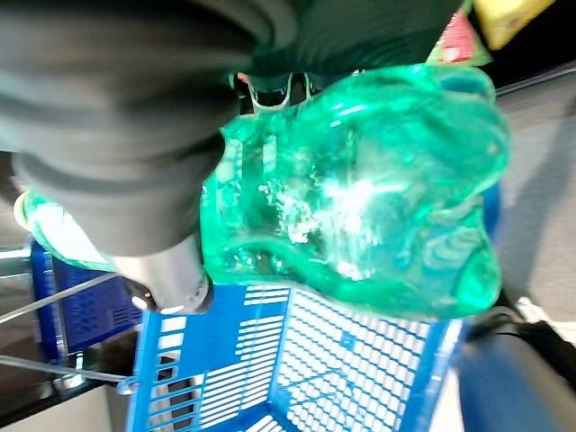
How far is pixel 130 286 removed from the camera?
0.298 feet

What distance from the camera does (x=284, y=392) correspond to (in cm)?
41.2

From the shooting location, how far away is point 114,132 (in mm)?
45

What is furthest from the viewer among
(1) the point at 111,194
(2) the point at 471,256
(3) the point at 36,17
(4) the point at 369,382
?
(4) the point at 369,382

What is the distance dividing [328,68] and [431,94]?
1.08 inches

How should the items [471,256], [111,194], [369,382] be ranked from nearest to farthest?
[111,194] < [471,256] < [369,382]

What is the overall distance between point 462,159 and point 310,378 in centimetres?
38.3

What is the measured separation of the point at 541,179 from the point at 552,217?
58mm

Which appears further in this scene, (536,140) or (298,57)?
(536,140)

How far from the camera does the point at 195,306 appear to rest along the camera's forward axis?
0.361 feet

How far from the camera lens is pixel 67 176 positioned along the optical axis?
2.06 inches

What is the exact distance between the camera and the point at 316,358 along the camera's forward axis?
37.8 cm

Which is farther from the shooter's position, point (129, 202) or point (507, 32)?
point (507, 32)

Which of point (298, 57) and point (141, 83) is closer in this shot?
point (141, 83)

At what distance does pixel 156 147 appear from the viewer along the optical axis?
5.0 centimetres

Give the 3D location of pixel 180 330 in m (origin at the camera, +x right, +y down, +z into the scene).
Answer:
(-0.095, 0.102, 0.287)

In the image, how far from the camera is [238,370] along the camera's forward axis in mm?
373

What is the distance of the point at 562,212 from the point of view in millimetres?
400

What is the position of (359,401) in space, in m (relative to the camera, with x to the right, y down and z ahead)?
(0.101, 0.203, 0.337)

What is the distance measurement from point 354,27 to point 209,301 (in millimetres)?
102

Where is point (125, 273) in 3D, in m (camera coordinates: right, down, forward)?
(-0.044, 0.013, 0.084)

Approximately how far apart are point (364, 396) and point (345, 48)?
36.5 centimetres

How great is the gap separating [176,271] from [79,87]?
60mm
